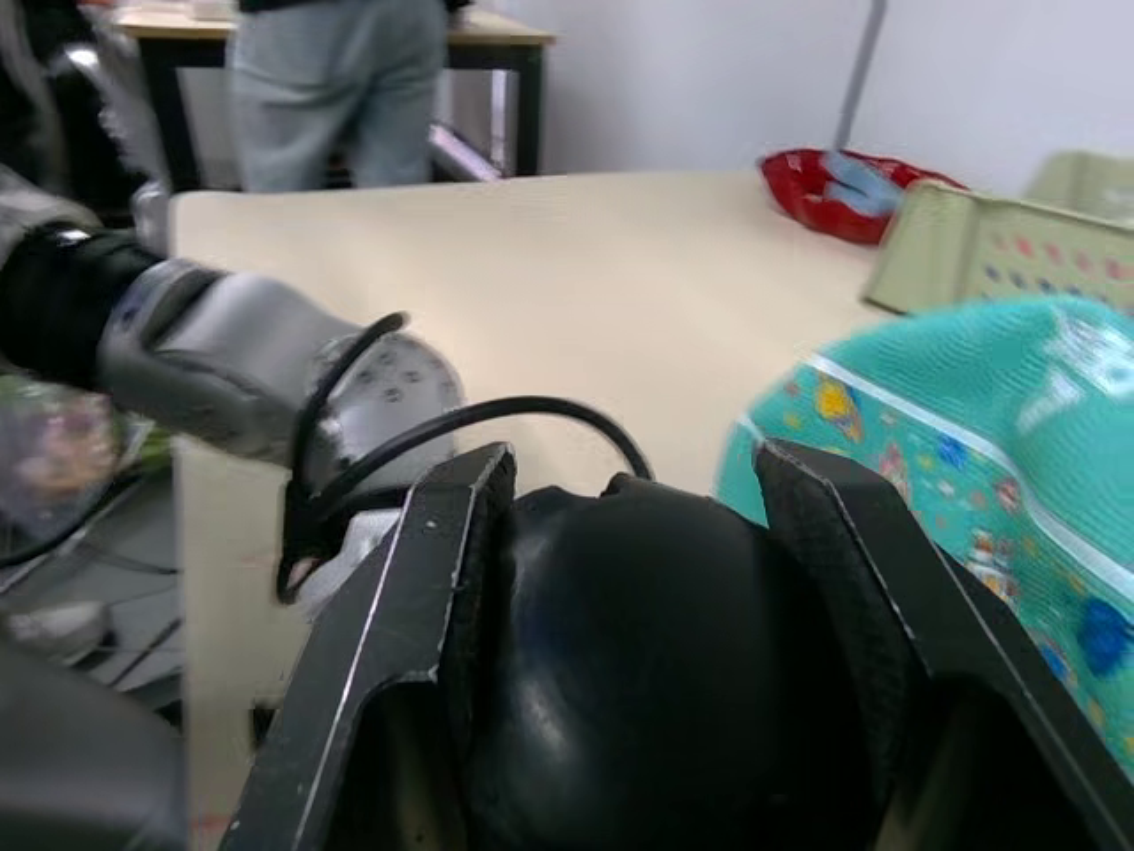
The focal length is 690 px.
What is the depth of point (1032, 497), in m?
0.191
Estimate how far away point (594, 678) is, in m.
0.065
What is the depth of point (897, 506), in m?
0.072
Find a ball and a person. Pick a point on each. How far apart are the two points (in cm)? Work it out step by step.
Ball: pixel (656, 656), depth ≈ 6.6 cm
Person: pixel (335, 82), depth ≈ 106.9 cm
Difference across the image ≈ 65.9 cm
Depth difference = 106.9 − 6.6 = 100.3 cm
Distance = √(difference across the image² + depth difference²) = √(65.9² + 100.3²) = 120.0 cm
